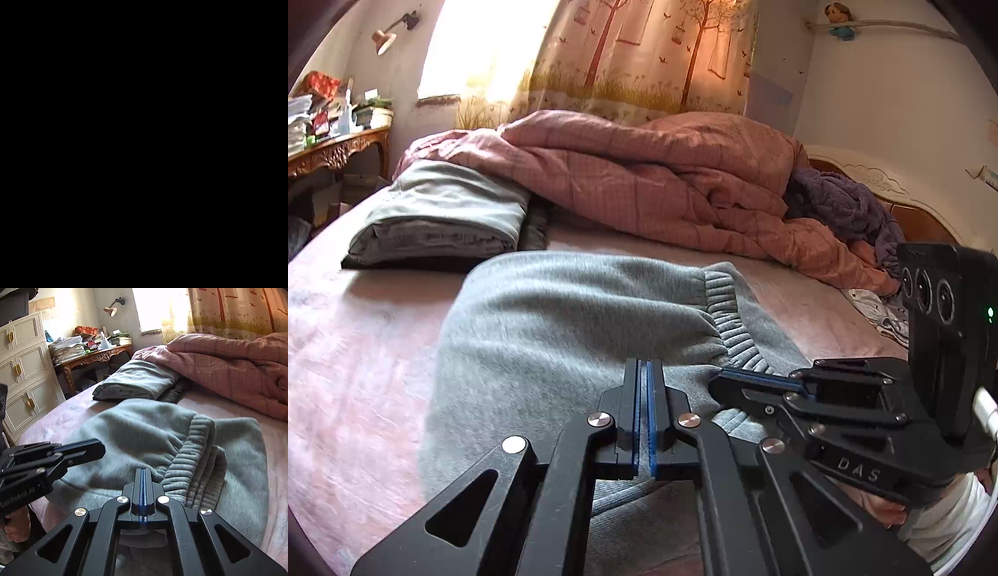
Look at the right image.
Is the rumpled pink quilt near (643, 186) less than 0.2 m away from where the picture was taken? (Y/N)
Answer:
N
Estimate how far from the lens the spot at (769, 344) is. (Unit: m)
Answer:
0.236 m
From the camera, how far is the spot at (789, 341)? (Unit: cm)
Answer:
24.5 cm
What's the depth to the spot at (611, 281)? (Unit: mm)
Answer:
187 mm
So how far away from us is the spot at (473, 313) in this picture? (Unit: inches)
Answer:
5.5 in
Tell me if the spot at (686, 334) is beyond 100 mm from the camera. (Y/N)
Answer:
Y
